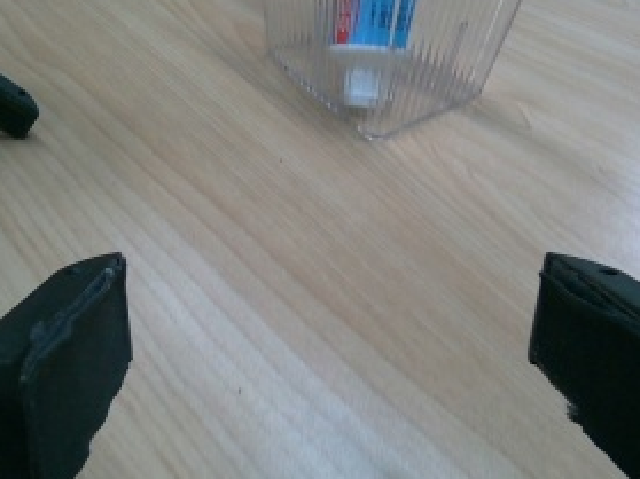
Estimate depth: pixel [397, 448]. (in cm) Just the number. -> 15.4
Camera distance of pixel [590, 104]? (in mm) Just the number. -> 278
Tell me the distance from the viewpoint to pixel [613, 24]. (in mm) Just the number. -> 338
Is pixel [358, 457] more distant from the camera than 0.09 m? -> yes
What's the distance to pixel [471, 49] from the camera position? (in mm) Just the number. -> 239
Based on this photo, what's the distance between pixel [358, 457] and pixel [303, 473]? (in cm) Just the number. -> 1.8
